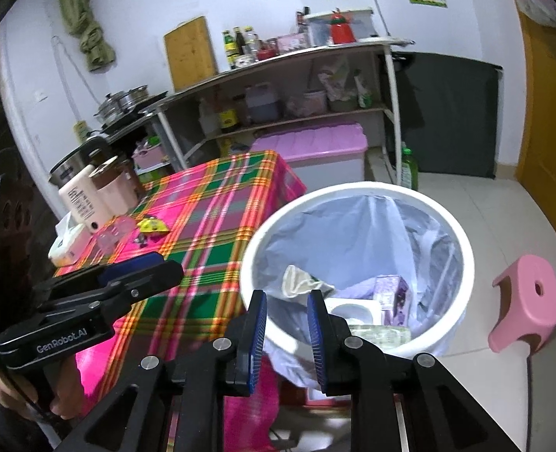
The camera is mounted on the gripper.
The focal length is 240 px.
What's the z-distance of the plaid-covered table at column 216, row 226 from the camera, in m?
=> 0.336 m
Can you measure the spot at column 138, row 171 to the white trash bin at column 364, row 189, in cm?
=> 124.9 cm
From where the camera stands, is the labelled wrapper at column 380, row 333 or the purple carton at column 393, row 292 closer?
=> the labelled wrapper
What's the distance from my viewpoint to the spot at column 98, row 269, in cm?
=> 15.1 cm
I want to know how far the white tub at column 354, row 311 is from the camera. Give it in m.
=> 0.227 m
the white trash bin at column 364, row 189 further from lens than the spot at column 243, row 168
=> no
